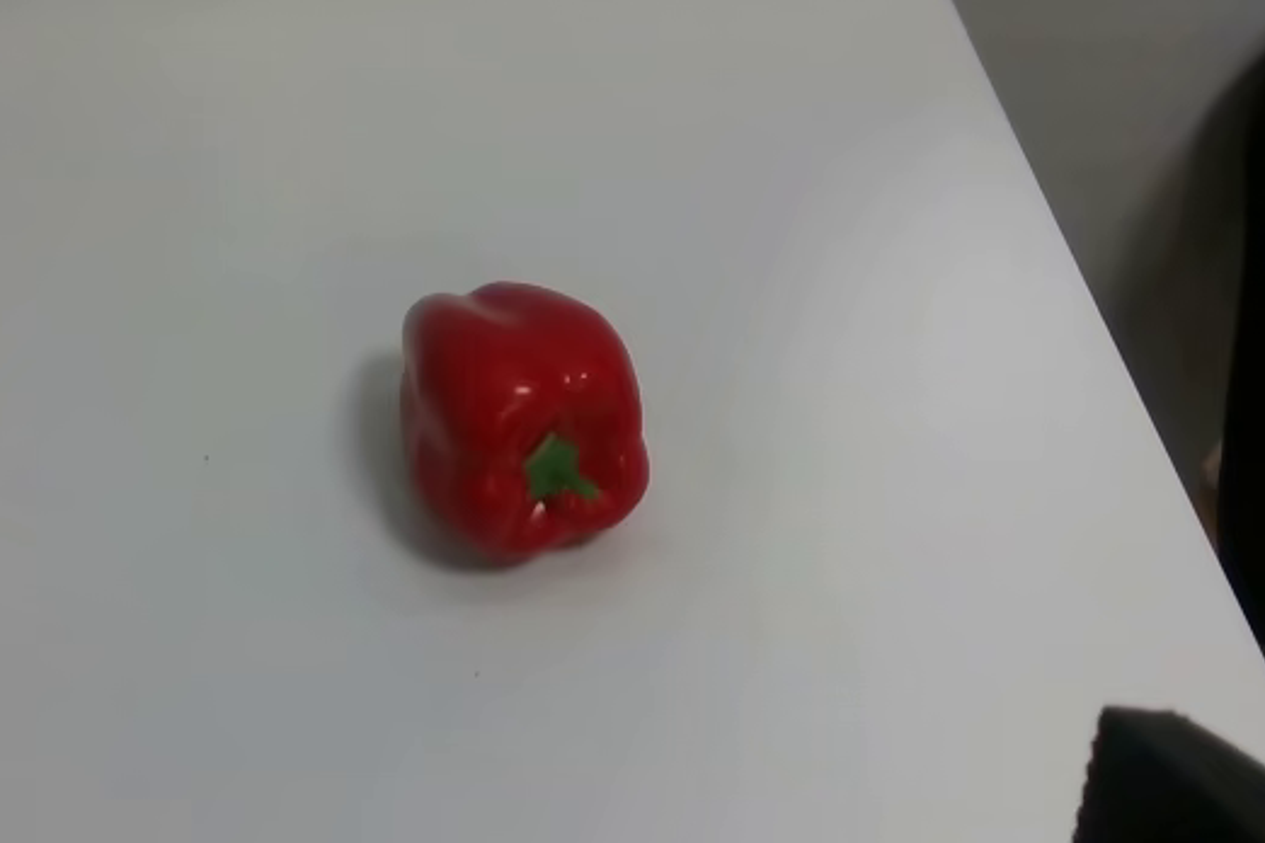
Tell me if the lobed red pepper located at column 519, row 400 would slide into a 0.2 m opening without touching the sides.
Yes
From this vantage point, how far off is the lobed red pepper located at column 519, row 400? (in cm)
41.5 cm
